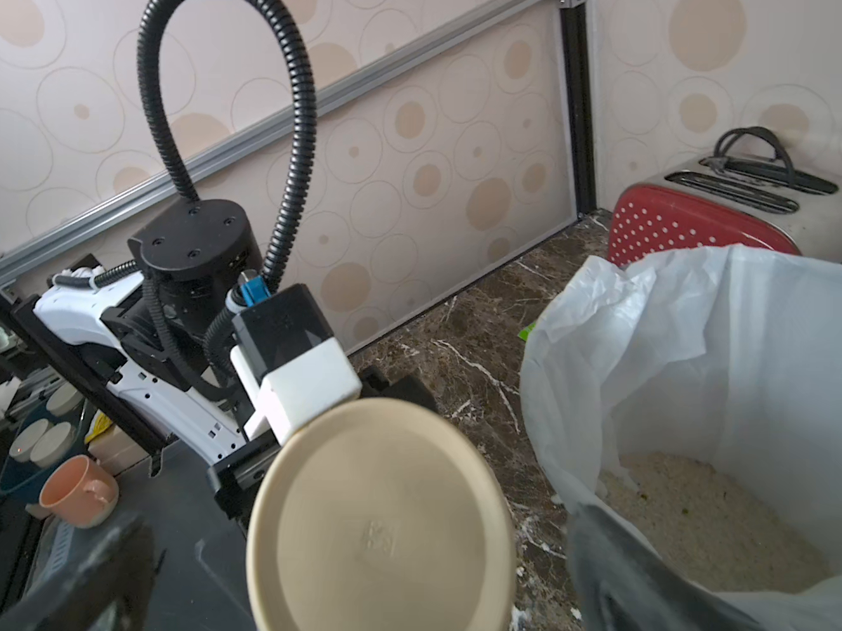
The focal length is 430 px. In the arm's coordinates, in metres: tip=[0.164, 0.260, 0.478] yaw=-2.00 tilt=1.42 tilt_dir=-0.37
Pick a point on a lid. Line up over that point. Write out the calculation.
Lid: at (381, 538)
Going straight down, the gripper lands at: (413, 606)
Error right in the picture ≈ -0.007 m
Error up in the picture ≈ 0.015 m
Picture right, in the arm's axes = (cos(yaw), sin(yaw)) = (cos(-2.00), sin(-2.00)) = (-0.416, -0.909)
Picture up, in the arm's axes = (-sin(yaw), cos(yaw)) = (0.909, -0.416)
Move = error right × picture right + error up × picture up = -0.007 × (-0.416, -0.909) + 0.015 × (0.909, -0.416) = (0.017, 0.000) m
Goal = tip + move = (0.164, 0.260) + (0.017, 0.000) = (0.181, 0.260) m
Length of the move = √(0.017² + 0.000²) = 0.017 m
Lined up before moving (within 0.02 m)? 0.017 < 0.02, so yes
